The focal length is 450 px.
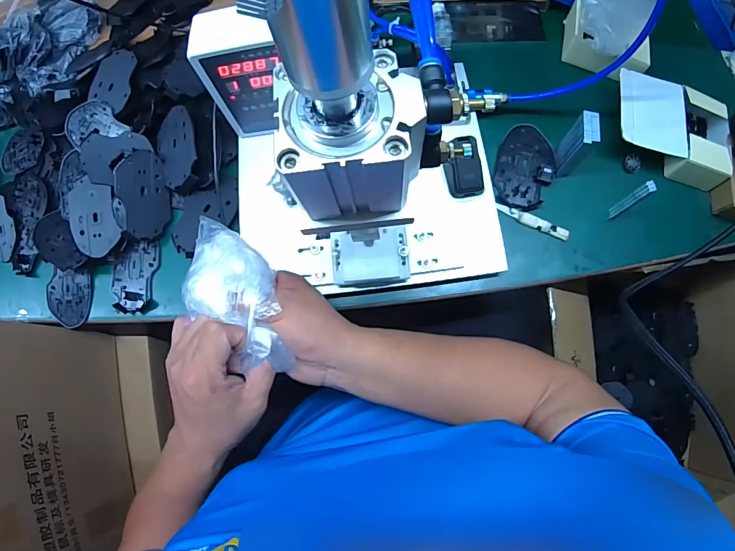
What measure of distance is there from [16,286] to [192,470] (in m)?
0.459

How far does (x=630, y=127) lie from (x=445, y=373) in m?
0.388

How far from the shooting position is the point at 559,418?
13.96 inches

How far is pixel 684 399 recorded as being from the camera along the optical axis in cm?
76.7

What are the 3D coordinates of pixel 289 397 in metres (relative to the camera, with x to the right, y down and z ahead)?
(-0.112, 0.180, 0.630)

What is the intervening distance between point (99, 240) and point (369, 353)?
0.389 meters

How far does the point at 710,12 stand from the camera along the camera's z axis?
0.604 meters

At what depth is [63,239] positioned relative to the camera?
1.706 feet

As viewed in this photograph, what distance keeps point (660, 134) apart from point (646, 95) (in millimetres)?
62

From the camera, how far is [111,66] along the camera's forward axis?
51.9cm

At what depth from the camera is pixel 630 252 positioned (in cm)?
51.5

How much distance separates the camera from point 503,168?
1.742 ft

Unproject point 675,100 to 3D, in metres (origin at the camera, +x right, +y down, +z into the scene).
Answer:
(0.431, -0.226, 0.476)

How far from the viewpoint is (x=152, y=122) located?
531 mm

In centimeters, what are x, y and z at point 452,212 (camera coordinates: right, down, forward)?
(9.6, -7.0, 49.7)

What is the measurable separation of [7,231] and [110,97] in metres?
0.295

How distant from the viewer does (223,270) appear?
37.3 centimetres
